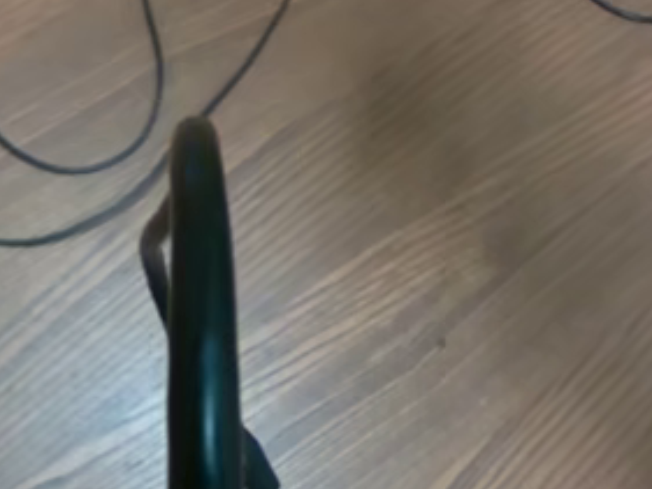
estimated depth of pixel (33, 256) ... 21 inches
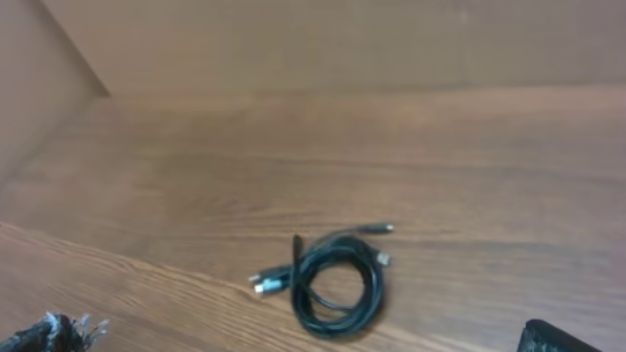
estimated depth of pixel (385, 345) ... 16 inches
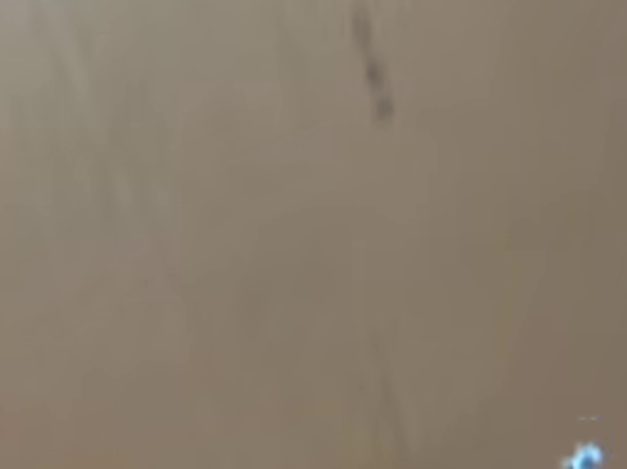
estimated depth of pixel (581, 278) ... 26 inches
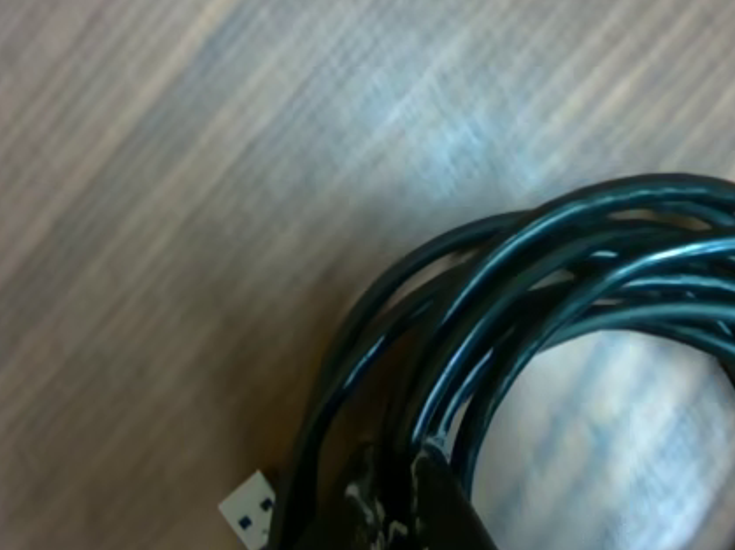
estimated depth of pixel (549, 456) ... 5 inches
